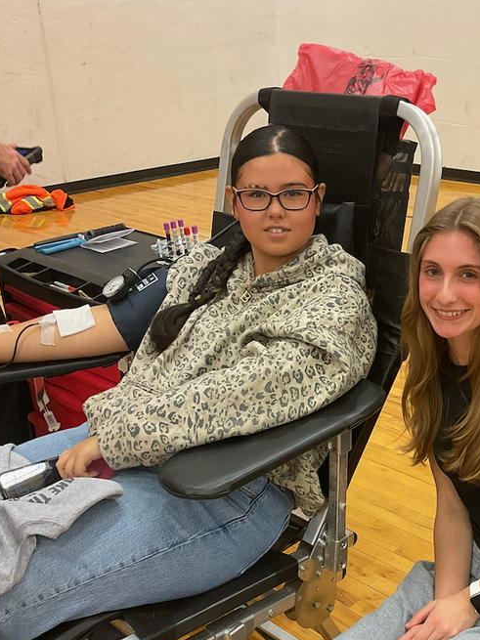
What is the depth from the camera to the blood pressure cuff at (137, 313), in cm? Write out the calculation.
Edge pixels: (168, 266), (126, 345)
Real span across the line of sight: about 17.0 cm
Span in pixels = sqrt((168 - 126)^2 + (345 - 266)^2) = 89 px
Focal length: about 840 px
Depth = focal length * real span / span in pixels = 840 * 17.0 / 89 = 160.4 cm
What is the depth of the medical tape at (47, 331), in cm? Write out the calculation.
Edge pixels: (49, 313), (49, 345)
Real span across the line of sight: about 5.8 cm
Span in pixels = 345 - 313 = 32 px
Depth = focal length * real span / span in pixels = 840 * 5.8 / 32 = 152.2 cm
